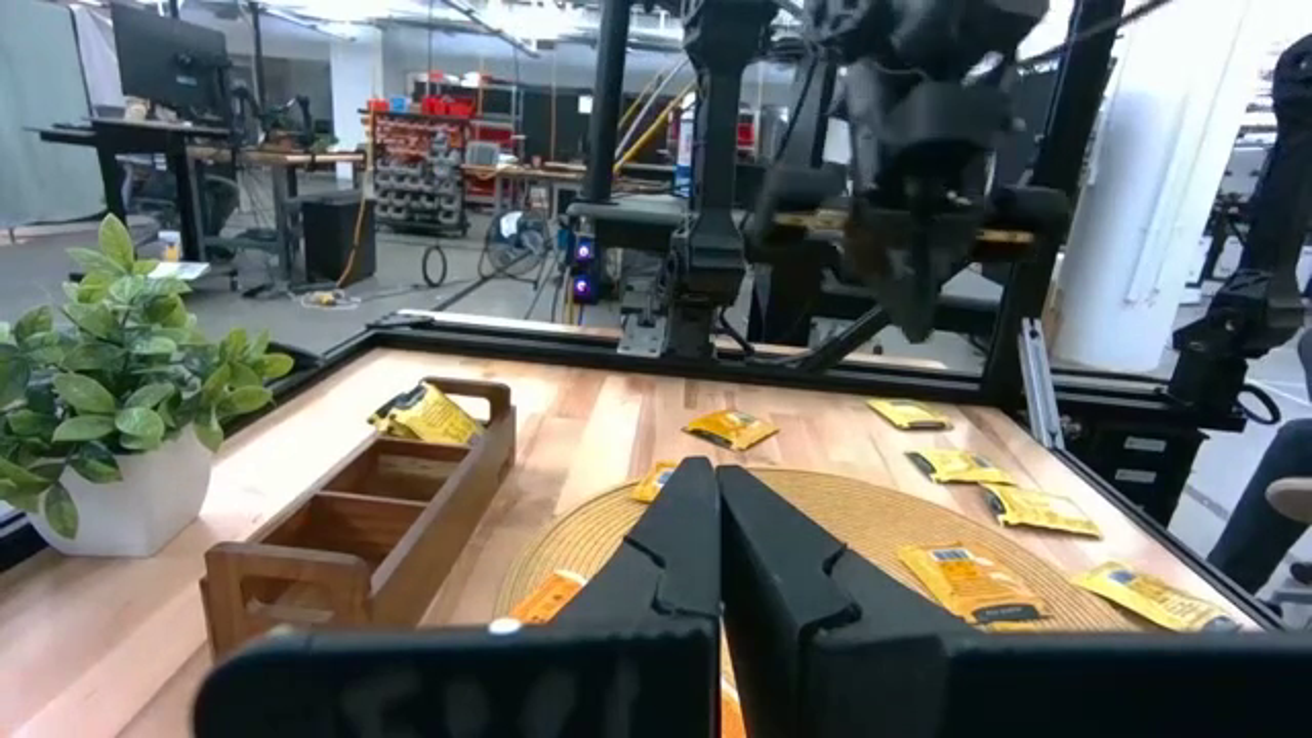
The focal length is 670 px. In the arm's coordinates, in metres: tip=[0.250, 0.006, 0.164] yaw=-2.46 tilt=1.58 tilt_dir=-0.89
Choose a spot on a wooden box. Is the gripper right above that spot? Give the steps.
Wooden box: at (343, 564)
Where the gripper would land: below the picture
Offset right in the picture ≈ -0.143 m
Offset up in the picture ≈ 0.156 m
Picture right, in the arm's axes = (cos(yaw), sin(yaw)) = (cos(-2.46), sin(-2.46)) = (-0.777, -0.630)
Picture up, in the arm's axes = (-sin(yaw), cos(yaw)) = (0.630, -0.777)
Move = offset right × picture right + offset up × picture up = -0.143 × (-0.777, -0.630) + 0.156 × (0.630, -0.777) = (0.209, -0.031) m
Goal = tip + move = (0.250, 0.006) + (0.209, -0.031) = (0.459, -0.025) m
Length of the move = √(0.209² + (-0.031)²) = 0.211 m
Lined up (within 0.02 m)? 0.211 ≥ 0.02, so no
